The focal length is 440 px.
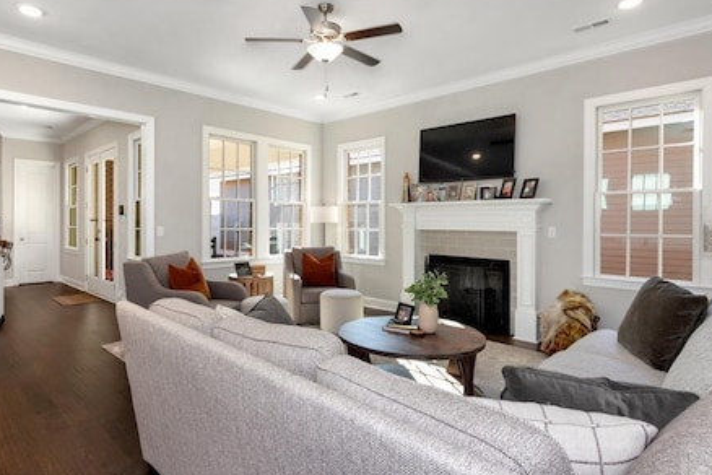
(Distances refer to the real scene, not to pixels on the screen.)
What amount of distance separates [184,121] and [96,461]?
3780mm

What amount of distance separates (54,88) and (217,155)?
1.94 m

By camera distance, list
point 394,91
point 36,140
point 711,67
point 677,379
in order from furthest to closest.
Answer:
point 36,140 > point 394,91 > point 711,67 > point 677,379

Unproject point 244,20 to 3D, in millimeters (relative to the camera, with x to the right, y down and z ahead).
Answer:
(-906, -1745, 3372)

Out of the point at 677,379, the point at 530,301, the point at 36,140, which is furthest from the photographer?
the point at 36,140

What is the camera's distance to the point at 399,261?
5881 mm

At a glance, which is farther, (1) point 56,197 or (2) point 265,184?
(1) point 56,197

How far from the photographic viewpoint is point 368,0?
123 inches

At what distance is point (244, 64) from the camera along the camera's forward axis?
4303 mm

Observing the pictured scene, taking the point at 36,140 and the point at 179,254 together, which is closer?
the point at 179,254

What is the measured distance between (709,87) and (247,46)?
387cm

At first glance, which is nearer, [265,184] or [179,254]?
[179,254]

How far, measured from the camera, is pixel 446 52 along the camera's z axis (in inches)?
166

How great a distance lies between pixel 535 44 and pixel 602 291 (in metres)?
2.37

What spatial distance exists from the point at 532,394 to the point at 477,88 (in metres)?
4.43

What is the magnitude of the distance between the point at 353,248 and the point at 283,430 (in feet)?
17.6

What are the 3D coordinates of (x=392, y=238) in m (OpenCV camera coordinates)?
(0.46, 0.00, 5.94)

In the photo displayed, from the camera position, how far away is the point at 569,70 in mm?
4408

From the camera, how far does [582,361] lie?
98.7 inches

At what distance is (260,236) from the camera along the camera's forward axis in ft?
19.4

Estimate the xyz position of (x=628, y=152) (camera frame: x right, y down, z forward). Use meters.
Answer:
(2.48, -0.80, 4.23)

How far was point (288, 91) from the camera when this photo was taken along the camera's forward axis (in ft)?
17.4

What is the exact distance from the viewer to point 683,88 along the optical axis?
3.85 m
